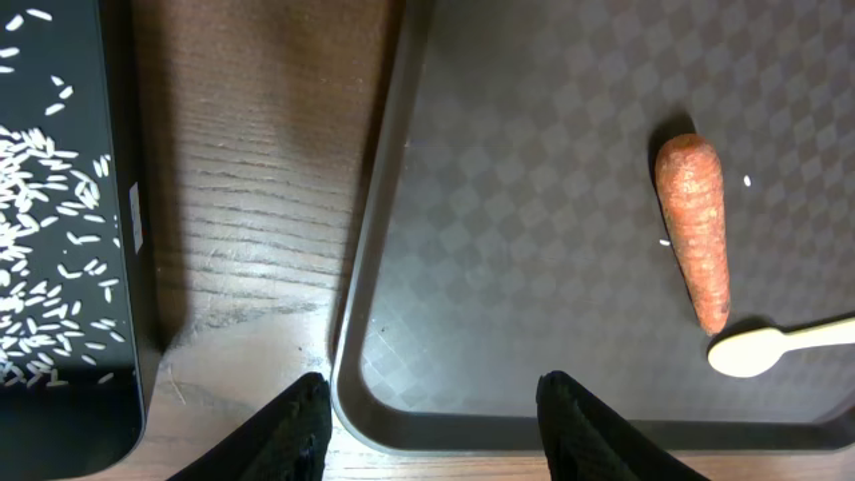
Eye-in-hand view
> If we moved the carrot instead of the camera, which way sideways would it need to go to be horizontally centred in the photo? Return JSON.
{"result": "left"}
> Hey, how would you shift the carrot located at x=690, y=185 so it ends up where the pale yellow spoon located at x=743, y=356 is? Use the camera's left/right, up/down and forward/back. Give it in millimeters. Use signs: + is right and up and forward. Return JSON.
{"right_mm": 79, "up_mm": -96, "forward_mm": 75}
